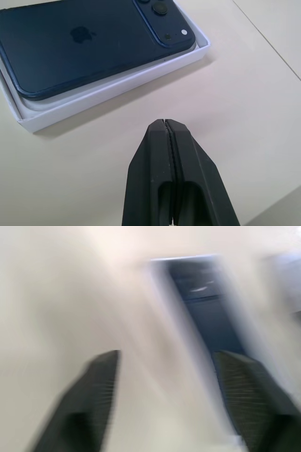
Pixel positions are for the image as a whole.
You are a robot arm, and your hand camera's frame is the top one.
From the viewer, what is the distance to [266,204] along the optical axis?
0.16 m

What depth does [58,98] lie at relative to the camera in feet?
0.48

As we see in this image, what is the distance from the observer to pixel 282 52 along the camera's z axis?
0.26 m

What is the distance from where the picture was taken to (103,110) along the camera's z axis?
0.17 m

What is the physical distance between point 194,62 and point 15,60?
0.17 metres

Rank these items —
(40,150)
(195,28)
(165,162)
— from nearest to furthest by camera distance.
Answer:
1. (165,162)
2. (40,150)
3. (195,28)

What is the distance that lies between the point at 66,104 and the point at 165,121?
87 millimetres

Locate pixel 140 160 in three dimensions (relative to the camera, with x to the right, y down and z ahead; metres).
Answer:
(-0.003, 0.017, 0.068)

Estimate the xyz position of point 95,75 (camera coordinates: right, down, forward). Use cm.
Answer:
(-4.4, -3.1, 15.4)

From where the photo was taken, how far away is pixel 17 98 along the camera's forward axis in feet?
0.46

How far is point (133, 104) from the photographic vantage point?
17.6 centimetres

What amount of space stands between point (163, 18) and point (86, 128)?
5.34 inches

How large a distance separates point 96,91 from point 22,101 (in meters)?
0.06

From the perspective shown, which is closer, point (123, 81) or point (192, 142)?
point (192, 142)

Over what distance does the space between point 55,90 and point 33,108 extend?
22 mm

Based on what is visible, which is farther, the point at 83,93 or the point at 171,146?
the point at 83,93

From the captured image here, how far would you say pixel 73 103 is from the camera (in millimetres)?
144

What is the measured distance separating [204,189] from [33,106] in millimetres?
138

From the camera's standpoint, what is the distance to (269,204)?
0.17 meters

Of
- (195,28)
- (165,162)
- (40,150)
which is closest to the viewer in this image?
(165,162)

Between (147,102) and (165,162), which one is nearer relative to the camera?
(165,162)

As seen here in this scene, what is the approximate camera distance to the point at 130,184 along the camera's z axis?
0.06 meters

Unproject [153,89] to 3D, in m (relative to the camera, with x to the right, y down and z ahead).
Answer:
(0.006, -0.024, 0.188)
